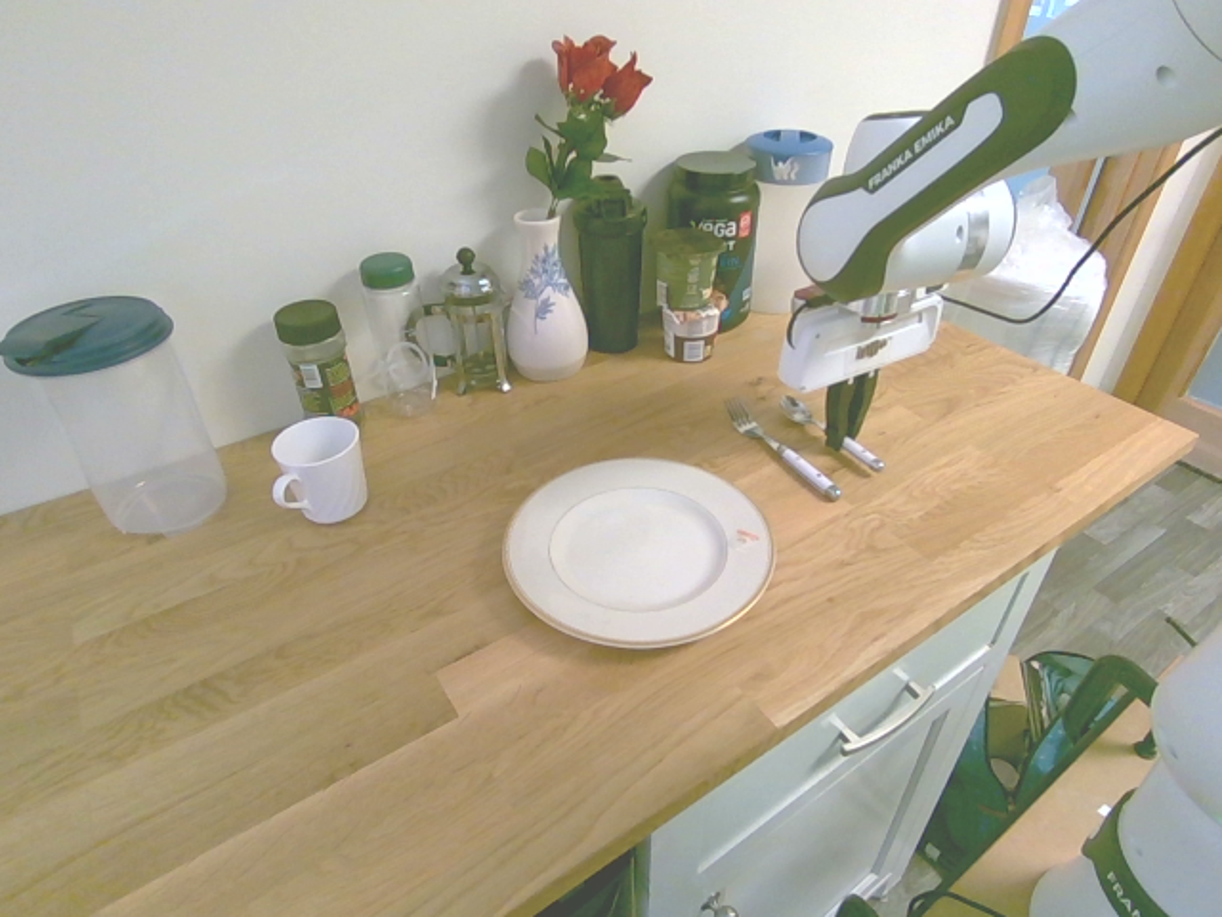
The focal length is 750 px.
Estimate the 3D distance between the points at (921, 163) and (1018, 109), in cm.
7.3
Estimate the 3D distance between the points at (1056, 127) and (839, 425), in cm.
42.7
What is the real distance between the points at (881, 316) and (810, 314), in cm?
7.5
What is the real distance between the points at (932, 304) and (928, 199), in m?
0.302
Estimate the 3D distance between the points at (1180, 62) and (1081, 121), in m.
0.049
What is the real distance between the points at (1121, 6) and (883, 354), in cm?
41.1
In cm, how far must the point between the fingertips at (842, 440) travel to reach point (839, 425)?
3.4
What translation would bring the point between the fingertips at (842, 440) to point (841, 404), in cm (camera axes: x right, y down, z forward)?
-1.7, -3.8, -4.8
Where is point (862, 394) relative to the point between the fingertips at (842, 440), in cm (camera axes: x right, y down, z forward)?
0.8, -4.9, -4.1
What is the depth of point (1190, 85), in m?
0.390
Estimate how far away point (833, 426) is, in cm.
84.0
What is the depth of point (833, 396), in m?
0.814
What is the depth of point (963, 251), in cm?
59.6
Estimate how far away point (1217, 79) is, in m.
0.383
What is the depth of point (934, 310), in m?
0.789
